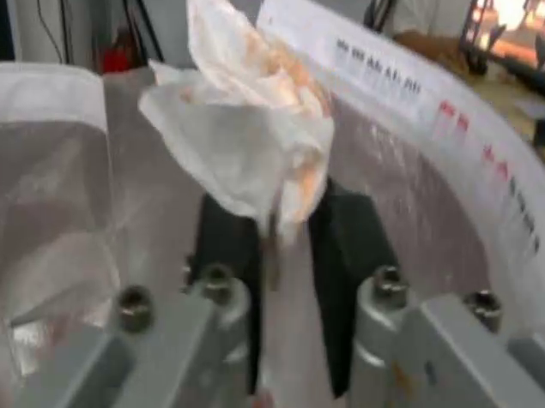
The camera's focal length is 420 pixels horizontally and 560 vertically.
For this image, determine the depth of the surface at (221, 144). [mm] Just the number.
102
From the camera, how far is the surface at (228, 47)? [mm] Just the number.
111
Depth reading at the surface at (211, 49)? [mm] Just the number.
111
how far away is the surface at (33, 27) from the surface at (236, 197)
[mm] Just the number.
1880
